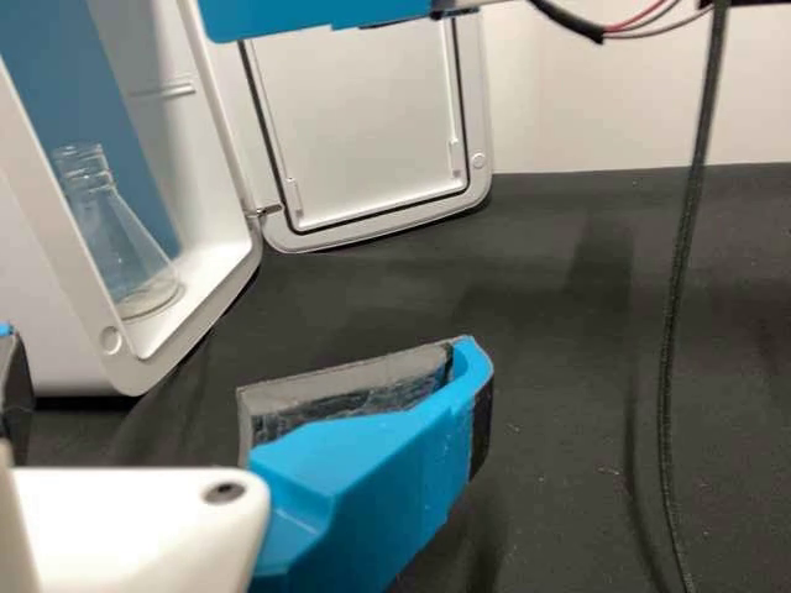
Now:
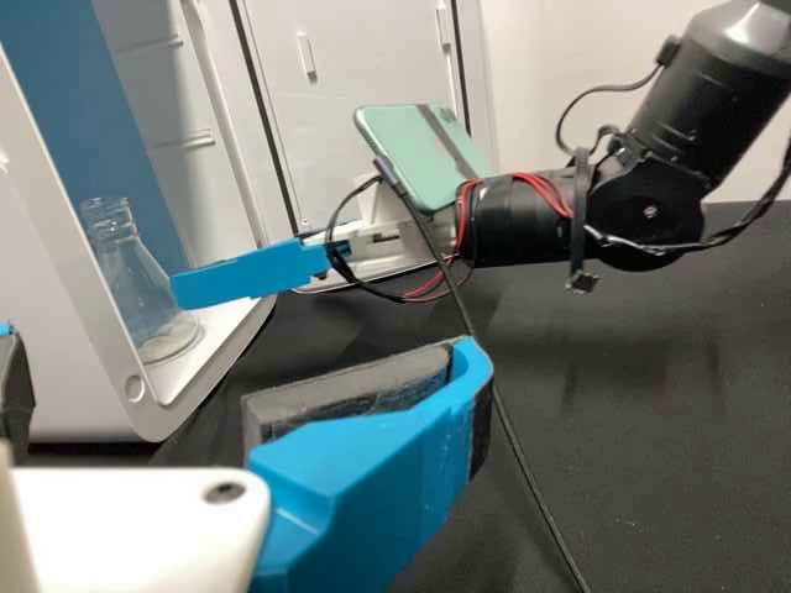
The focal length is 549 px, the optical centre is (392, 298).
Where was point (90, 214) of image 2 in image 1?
[63, 161]
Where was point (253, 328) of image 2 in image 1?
[235, 288]
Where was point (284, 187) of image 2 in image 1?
[268, 140]
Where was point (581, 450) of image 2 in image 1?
[567, 404]
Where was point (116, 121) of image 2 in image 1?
[90, 66]
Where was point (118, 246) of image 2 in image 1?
[93, 196]
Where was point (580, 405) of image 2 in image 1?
[567, 361]
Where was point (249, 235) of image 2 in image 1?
[229, 185]
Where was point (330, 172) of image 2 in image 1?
[316, 126]
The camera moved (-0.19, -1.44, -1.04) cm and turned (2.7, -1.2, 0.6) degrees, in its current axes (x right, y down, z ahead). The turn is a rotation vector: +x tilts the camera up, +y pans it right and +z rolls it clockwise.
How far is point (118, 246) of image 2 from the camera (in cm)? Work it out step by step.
In image 1: (93, 196)
Lens distortion: small
Without the rotation = (93, 196) rotated by (-2.7, 1.2, -0.6) degrees = (109, 227)
Shift in y = 227 - 246 = -19 px
Pixels from centre = 227 - 298 = -71 px
Depth = (focal length × move down - pixels from centre × move ahead) / shift = (549 × (-1.44) - (-71) × (-1.04)) / (-19) = (-790.56 - 73.84) / (-19) = -864.4 / (-19) = 45.5 cm
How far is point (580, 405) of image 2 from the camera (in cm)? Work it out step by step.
In image 1: (567, 361)
Lens distortion: small
Without the rotation = (567, 361) rotated by (-2.7, 1.2, -0.6) degrees = (582, 386)
Shift in y = 386 - 405 = -19 px
Pixels from centre = 386 - 298 = 88 px
Depth = (focal length × move down - pixels from centre × move ahead) / shift = (549 × (-1.44) - 88 × (-1.04)) / (-19) = (-790.56 - (-91.52)) / (-19) = -699.04 / (-19) = 36.8 cm
